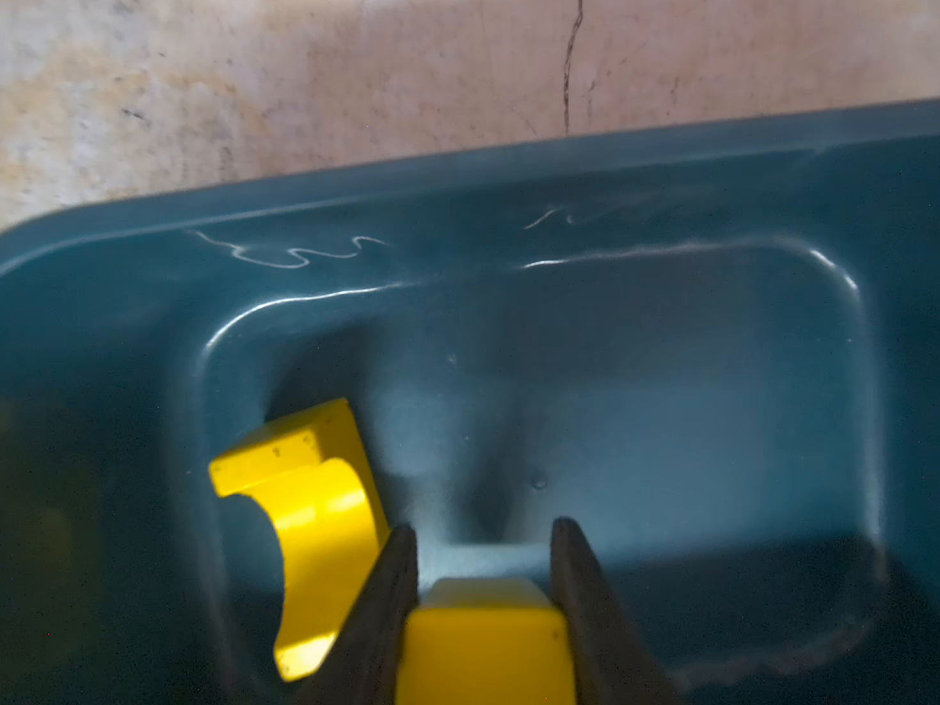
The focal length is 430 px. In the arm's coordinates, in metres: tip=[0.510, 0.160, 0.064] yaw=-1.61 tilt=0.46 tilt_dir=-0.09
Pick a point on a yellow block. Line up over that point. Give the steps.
Yellow block: at (484, 649)
Spot straight below the gripper: (482, 560)
Gap right in the picture ≈ 0.000 m
Gap up in the picture ≈ -0.002 m
Picture right, in the arm's axes = (cos(yaw), sin(yaw)) = (cos(-1.61), sin(-1.61)) = (-0.039, -0.999)
Picture up, in the arm's axes = (-sin(yaw), cos(yaw)) = (0.999, -0.039)
Move = gap right × picture right + gap up × picture up = 0.000 × (-0.039, -0.999) + (-0.002) × (0.999, -0.039) = (-0.002, 0.000) m
Goal = tip + move = (0.510, 0.160) + (-0.002, 0.000) = (0.508, 0.160) m
Length of the move = √((-0.002)² + 0.000²) = 0.002 m
Already lined up (within 0.02 m)? 0.002 < 0.02, so yes
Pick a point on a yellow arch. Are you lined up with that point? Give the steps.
Yellow arch: at (314, 514)
Spot straight below the gripper: (482, 560)
Gap right in the picture ≈ -0.044 m
Gap up in the picture ≈ 0.000 m
Picture right, in the arm's axes = (cos(yaw), sin(yaw)) = (cos(-1.61), sin(-1.61)) = (-0.039, -0.999)
Picture up, in the arm's axes = (-sin(yaw), cos(yaw)) = (0.999, -0.039)
Move = gap right × picture right + gap up × picture up = -0.044 × (-0.039, -0.999) + 0.000 × (0.999, -0.039) = (0.002, 0.044) m
Goal = tip + move = (0.510, 0.160) + (0.002, 0.044) = (0.512, 0.204) m
Length of the move = √(0.002² + 0.044²) = 0.044 m
Lined up (within 0.02 m)? 0.044 ≥ 0.02, so no
